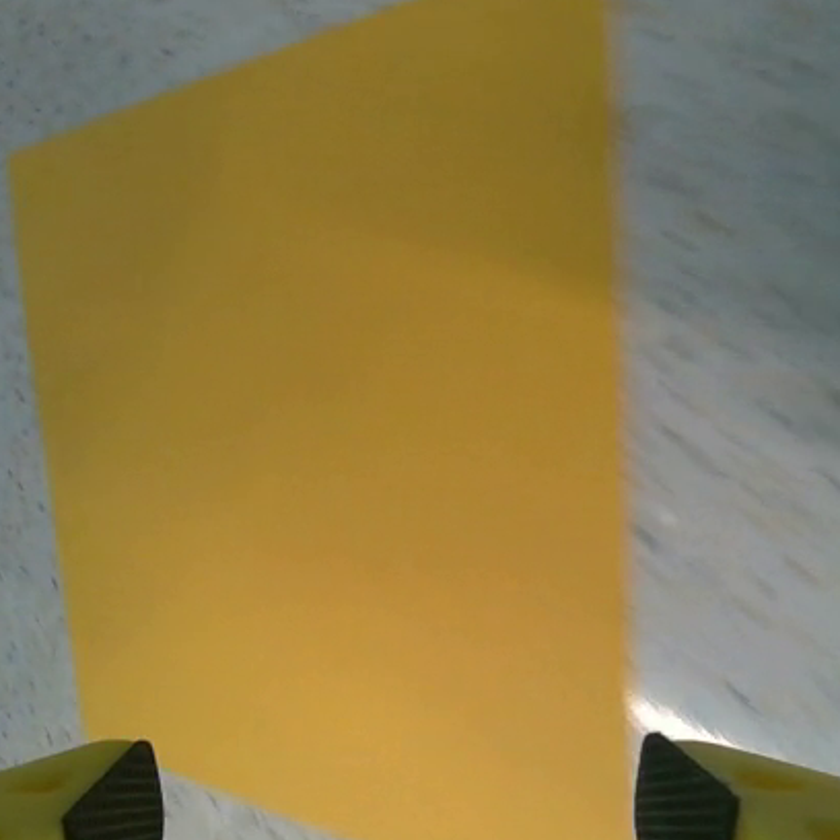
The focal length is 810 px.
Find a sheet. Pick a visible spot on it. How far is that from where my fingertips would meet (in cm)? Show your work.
Where the fingertips would meet: pixel (399, 779), depth ≈ 9.3 cm
Sheet: pixel (344, 451), depth ≈ 18.9 cm
Forward = object depth − fingertip depth = 18.9 − 9.3 = 9.6 cm
Right of the fingertips ≈ -1.1 cm
Down from the fingertips ≈ -4.1 cm
Distance = √(forward² + right² + down²) = √(9.6² + (-1.1)² + (-4.1)²) = 10.5 cm
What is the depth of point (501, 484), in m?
0.167
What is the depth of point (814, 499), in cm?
13.2
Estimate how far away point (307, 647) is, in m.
0.208
